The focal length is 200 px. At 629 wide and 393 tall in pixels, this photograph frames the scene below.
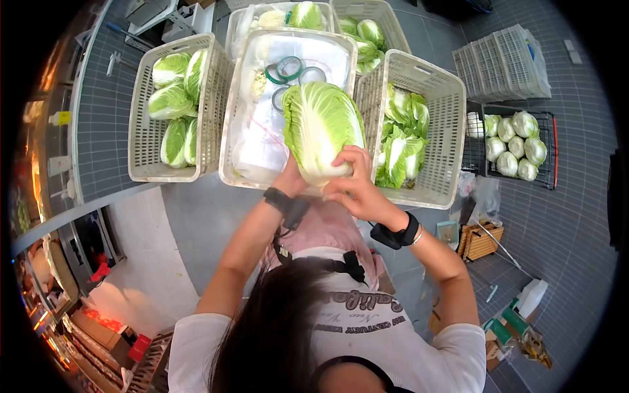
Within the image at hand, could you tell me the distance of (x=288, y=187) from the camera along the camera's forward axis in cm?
42.6

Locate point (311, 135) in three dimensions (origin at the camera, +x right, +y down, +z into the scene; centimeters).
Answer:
(-0.6, -10.8, 32.5)

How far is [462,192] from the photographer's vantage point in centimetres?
157.1

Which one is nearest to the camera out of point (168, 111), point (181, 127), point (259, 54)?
point (259, 54)

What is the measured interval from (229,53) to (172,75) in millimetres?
417

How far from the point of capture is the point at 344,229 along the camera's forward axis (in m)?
0.547

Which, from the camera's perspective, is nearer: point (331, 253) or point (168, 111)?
point (331, 253)

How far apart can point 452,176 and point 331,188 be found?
0.735 m

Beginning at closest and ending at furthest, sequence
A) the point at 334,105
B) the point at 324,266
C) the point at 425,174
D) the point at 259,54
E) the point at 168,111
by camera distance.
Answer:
the point at 334,105, the point at 324,266, the point at 259,54, the point at 168,111, the point at 425,174

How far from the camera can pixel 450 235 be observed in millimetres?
1611

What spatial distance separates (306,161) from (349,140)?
0.271 ft

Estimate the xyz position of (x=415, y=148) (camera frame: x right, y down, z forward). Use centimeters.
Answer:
(51.8, -26.6, 93.2)

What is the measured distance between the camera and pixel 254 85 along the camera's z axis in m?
0.601

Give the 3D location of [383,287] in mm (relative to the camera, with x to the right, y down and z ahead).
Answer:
(575, 741, 1526)

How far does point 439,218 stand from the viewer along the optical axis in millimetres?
1543

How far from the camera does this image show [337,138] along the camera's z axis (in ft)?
1.011

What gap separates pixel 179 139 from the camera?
31.37 inches

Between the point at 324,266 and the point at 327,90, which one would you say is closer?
the point at 327,90

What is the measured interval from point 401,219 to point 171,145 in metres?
1.017

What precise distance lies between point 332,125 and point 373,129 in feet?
1.669

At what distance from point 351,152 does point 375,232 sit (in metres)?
0.172

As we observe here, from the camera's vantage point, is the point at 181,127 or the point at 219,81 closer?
the point at 219,81

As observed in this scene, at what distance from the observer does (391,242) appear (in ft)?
1.235
